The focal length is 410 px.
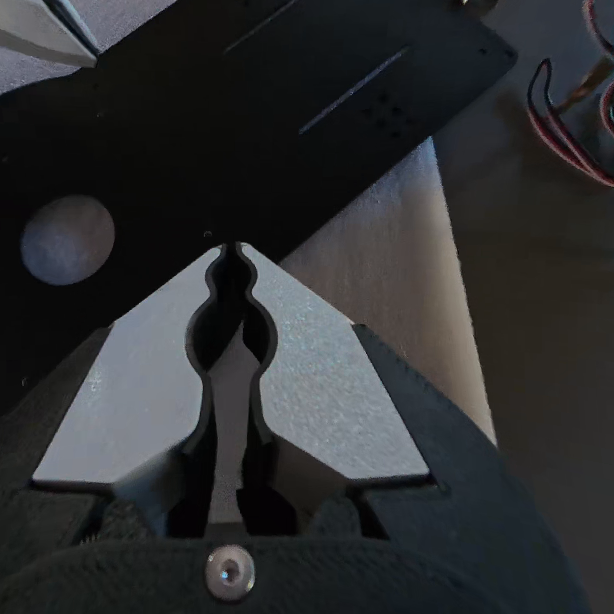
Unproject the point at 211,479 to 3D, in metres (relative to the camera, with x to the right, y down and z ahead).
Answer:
(-0.036, 0.062, 0.149)

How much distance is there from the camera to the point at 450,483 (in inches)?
2.76

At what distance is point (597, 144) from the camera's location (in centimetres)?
19.5

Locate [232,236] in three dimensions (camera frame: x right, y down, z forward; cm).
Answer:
(-3.2, -2.9, 16.4)

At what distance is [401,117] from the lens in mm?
184

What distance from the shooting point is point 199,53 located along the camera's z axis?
17.9 centimetres

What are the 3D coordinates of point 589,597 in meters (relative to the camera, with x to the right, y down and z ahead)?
(0.090, 0.095, 0.161)

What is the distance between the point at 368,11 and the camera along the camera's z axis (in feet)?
0.633

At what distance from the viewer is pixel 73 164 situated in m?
0.162

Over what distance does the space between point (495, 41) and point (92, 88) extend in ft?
0.604

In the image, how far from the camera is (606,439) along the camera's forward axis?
171 mm

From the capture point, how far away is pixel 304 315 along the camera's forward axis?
101mm

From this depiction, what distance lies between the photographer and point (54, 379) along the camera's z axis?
75 millimetres

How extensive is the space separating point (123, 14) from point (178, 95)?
0.060m

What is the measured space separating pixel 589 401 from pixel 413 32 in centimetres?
17.0
